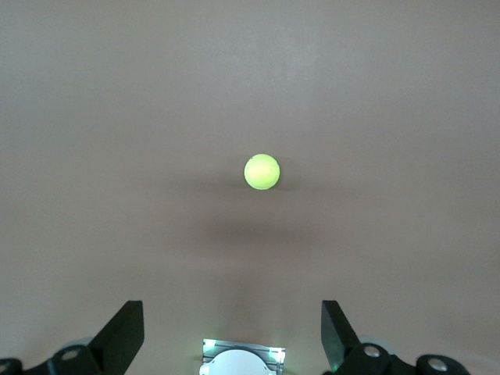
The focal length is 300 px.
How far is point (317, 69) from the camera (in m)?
0.53
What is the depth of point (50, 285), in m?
0.69
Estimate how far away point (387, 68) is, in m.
0.52
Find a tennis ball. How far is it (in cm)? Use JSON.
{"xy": [262, 173], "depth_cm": 54.3}
